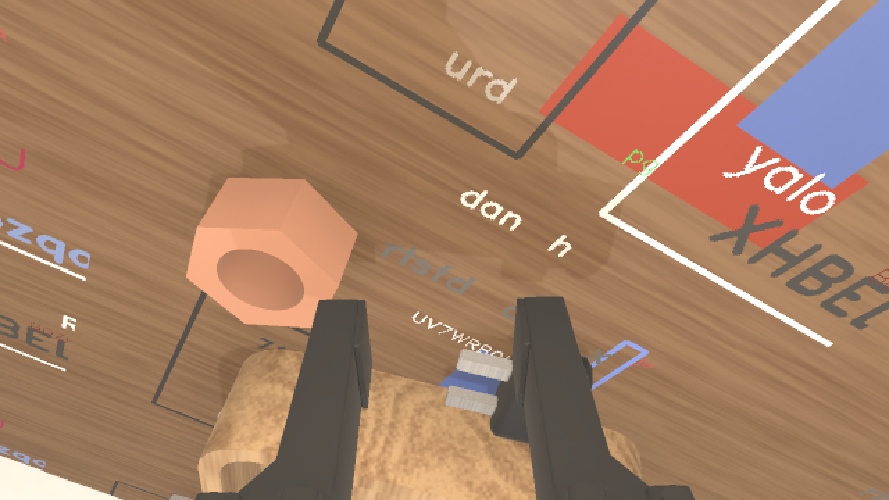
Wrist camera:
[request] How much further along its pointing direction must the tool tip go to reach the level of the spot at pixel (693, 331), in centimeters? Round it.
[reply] 2 cm
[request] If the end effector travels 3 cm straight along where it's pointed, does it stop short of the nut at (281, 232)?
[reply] no
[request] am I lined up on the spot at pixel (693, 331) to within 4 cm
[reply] no
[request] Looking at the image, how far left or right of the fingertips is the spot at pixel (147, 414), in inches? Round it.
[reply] left 5 in
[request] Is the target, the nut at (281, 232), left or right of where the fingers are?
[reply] left
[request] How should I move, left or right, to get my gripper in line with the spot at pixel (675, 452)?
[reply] right
